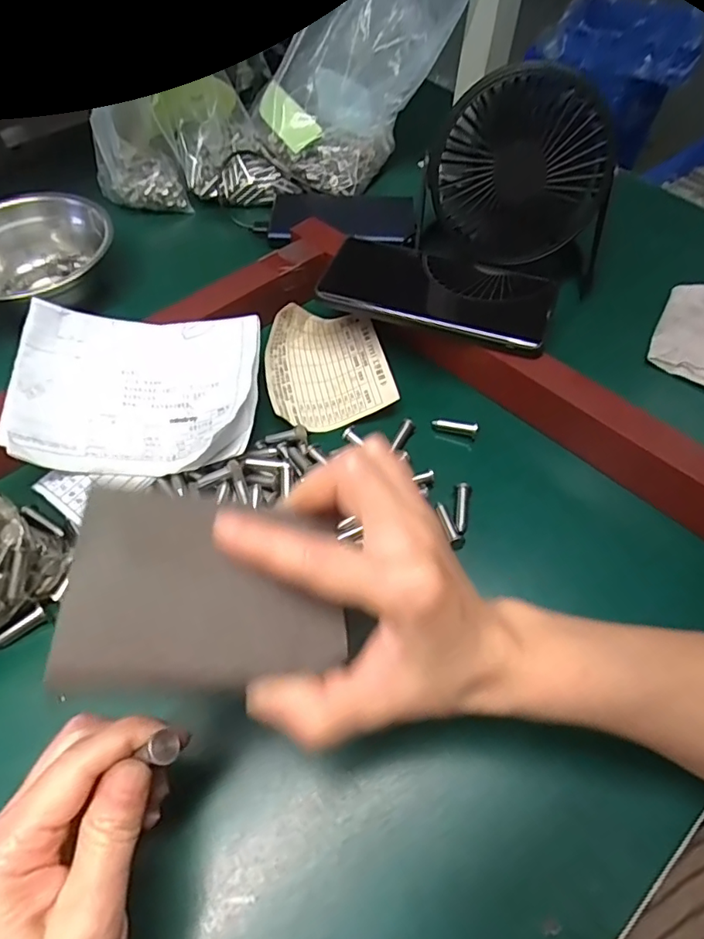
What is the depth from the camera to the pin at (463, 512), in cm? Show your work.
Edge pixels: (465, 482), (459, 534)
Real span parallel to the image plane ≈ 3.2 cm
Apparent span = √((465 - 459)² + (534 - 482)²) = 52 px
Focal length ≈ 550 px
Distance = focal length · real span / apparent span = 550 · 3.2 / 52 = 33.8 cm
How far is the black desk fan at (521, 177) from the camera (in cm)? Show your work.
Edge pixels: (522, 62), (522, 266)
Real span parallel to the image plane ≈ 15.7 cm
Apparent span = 266 - 62 = 204 px
Distance = focal length · real span / apparent span = 550 · 15.7 / 204 = 42.3 cm
